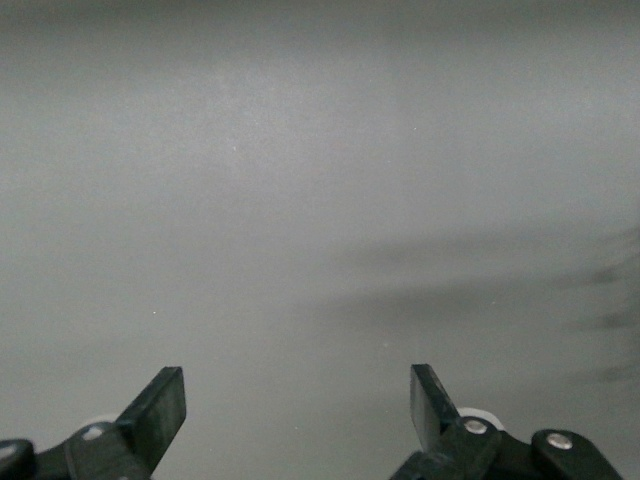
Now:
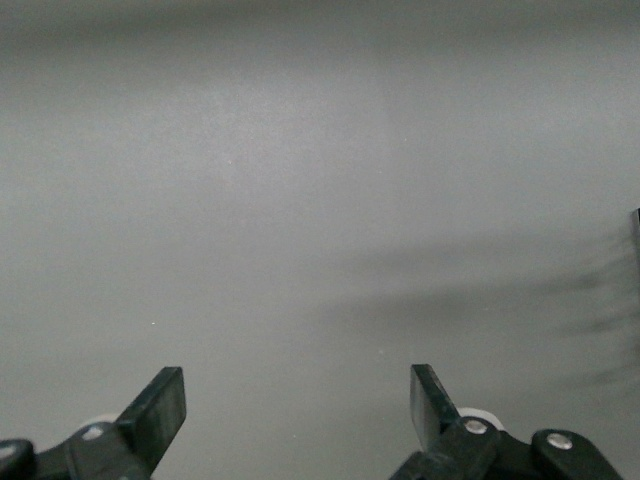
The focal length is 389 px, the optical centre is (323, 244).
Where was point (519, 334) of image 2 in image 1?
[526, 329]
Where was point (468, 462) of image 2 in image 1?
on the gripper
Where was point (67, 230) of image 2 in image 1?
[66, 216]
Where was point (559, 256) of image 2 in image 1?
[569, 250]
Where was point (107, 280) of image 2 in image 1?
[107, 268]
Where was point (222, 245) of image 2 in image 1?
[225, 234]
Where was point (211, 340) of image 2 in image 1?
[212, 331]
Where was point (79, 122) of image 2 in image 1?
[79, 104]
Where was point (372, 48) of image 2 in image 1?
[383, 33]
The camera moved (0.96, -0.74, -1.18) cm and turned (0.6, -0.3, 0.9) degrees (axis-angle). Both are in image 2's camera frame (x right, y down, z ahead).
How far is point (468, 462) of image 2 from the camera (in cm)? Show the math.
In image 1: it moves with the camera, so can't triangulate
Depth ≈ 9.1 cm
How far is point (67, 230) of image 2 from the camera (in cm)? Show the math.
In image 1: (66, 216)
Lens distortion: small
With the camera's turn undone = (66, 216) rotated by (-0.6, 0.3, -0.9) degrees = (69, 224)
Parallax in y = 224 - 230 = -6 px, too small to triangulate
Depth ≈ 52.7 cm
